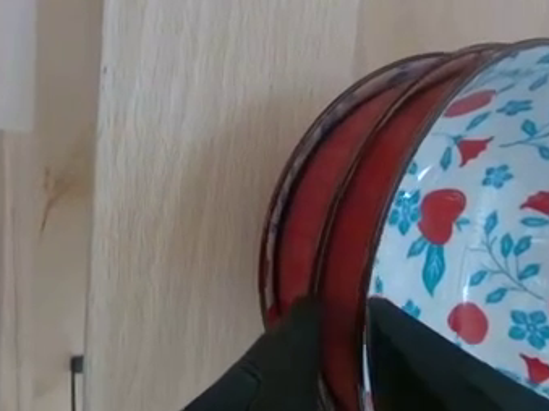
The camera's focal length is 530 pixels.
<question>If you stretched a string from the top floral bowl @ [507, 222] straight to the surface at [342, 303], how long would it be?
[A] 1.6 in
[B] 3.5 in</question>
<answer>B</answer>
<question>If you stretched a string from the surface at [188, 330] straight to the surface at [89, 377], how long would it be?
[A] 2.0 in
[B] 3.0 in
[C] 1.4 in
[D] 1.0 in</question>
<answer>C</answer>
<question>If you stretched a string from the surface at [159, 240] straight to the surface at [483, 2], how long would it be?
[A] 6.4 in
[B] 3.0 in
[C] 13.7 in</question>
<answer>A</answer>
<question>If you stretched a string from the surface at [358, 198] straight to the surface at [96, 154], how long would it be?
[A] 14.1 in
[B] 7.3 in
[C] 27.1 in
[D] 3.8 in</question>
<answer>D</answer>
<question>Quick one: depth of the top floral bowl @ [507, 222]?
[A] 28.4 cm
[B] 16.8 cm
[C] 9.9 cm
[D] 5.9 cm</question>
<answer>B</answer>
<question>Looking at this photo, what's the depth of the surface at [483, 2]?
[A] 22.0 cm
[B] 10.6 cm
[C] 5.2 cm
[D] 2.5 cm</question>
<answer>A</answer>
